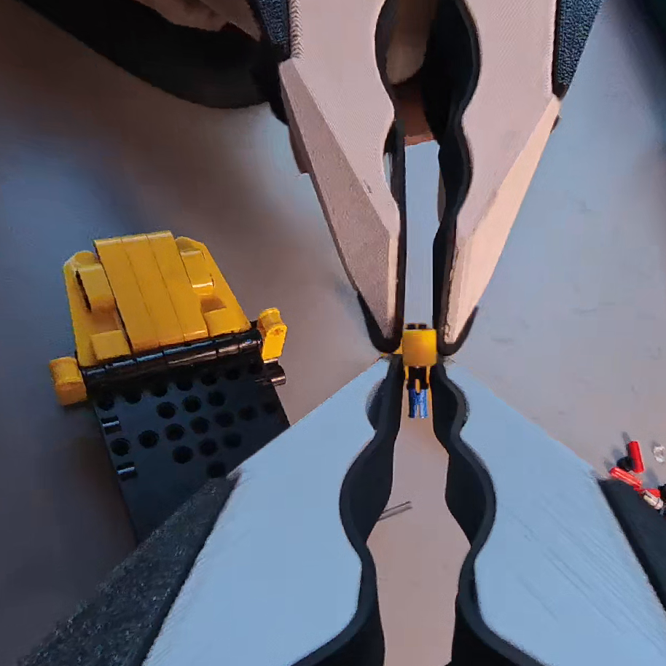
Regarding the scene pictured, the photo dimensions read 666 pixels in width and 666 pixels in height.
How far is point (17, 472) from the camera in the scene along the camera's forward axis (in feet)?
0.668

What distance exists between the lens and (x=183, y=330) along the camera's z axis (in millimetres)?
207

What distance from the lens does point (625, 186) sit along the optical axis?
1.223 ft

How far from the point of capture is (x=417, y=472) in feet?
0.772

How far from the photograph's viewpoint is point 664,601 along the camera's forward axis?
0.064 meters

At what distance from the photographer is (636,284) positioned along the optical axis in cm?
32.9

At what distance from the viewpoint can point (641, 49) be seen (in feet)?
1.524

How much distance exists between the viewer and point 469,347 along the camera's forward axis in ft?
0.903

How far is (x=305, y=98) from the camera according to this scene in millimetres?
139
